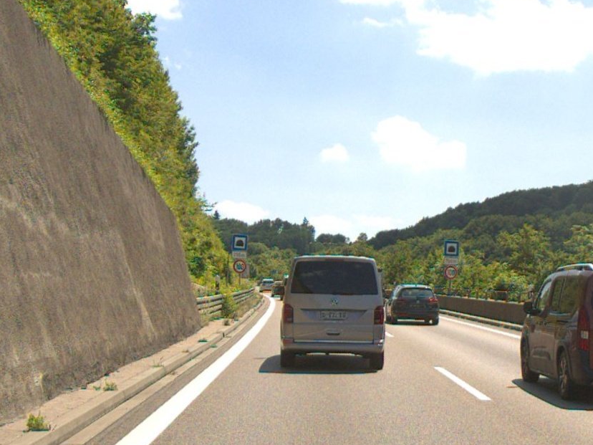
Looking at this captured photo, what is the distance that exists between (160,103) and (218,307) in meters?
35.6

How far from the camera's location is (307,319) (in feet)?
64.0

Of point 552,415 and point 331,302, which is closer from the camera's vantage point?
point 552,415

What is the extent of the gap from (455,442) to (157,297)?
13971mm

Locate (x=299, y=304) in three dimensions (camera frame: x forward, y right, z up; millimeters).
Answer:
(19507, 56, -1313)

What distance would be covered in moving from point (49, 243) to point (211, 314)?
21048 mm

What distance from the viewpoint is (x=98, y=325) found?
1696 cm

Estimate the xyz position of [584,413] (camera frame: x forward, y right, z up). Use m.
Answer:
(14.14, 3.57, -2.25)

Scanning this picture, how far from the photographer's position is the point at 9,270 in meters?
12.7

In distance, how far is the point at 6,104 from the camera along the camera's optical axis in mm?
14770

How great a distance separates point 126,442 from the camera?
10778 mm

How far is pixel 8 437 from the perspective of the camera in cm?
1023

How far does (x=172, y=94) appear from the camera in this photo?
74.2 meters

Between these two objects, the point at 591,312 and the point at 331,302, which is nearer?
the point at 591,312

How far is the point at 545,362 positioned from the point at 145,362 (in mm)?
6534

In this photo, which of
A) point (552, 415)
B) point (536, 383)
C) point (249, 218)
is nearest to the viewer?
point (552, 415)

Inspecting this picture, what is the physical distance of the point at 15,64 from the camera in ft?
52.0

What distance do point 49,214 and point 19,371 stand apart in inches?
155

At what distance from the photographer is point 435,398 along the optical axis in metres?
15.3

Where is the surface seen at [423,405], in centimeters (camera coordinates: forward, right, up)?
(1433, 159, -218)

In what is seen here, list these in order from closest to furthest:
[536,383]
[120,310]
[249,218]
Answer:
[536,383] < [120,310] < [249,218]

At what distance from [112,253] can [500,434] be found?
9.81m

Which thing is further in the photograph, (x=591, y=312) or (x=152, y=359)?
(x=152, y=359)
